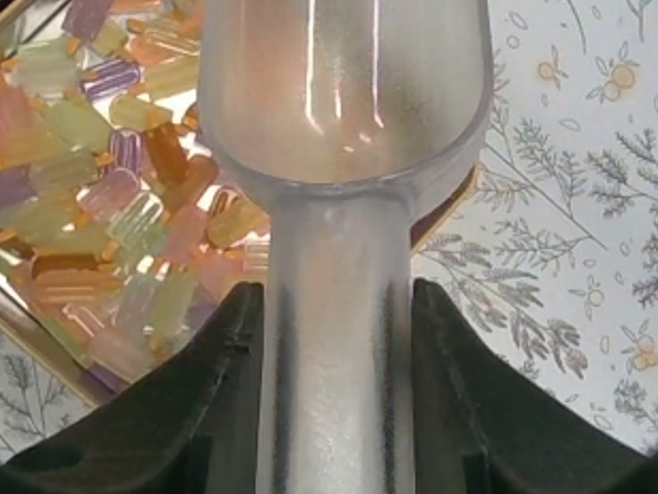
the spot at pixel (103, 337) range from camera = 0.361 m
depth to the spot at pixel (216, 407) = 0.091 m
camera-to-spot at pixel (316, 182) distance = 0.143 m
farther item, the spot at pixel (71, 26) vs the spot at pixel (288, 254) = the spot at pixel (71, 26)
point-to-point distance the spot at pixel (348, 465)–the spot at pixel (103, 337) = 0.253 m
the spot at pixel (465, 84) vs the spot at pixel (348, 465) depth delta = 0.025 m
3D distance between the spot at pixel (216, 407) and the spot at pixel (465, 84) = 0.086 m
